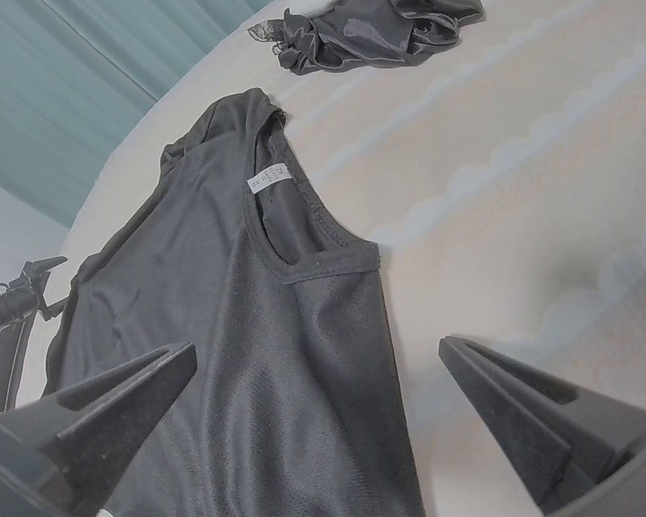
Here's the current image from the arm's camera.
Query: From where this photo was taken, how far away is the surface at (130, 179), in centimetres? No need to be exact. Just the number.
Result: 51
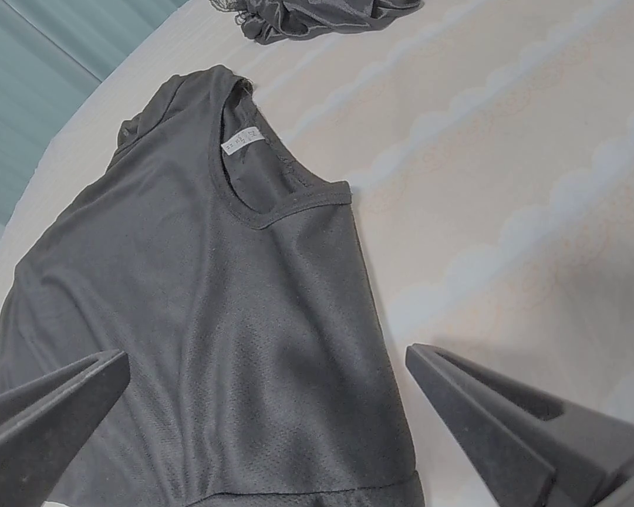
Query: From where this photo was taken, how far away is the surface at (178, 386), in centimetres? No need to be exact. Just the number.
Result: 16
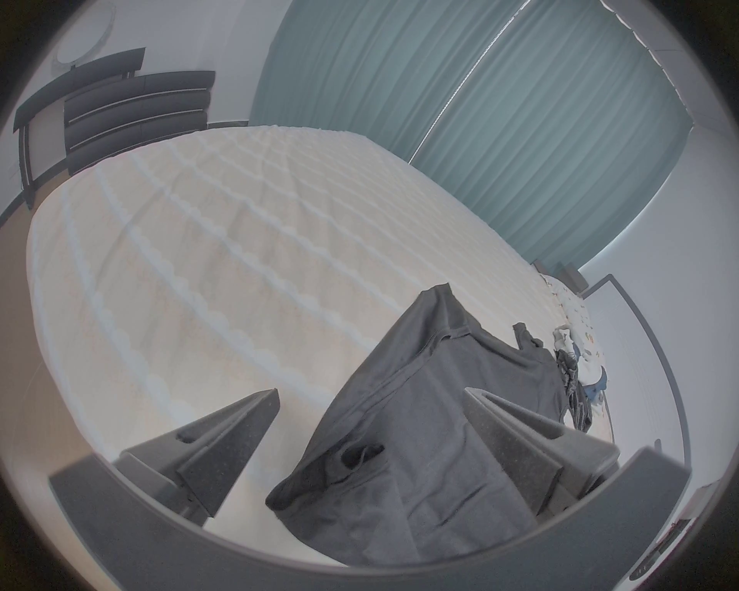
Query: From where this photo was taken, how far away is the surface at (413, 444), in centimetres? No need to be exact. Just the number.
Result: 16
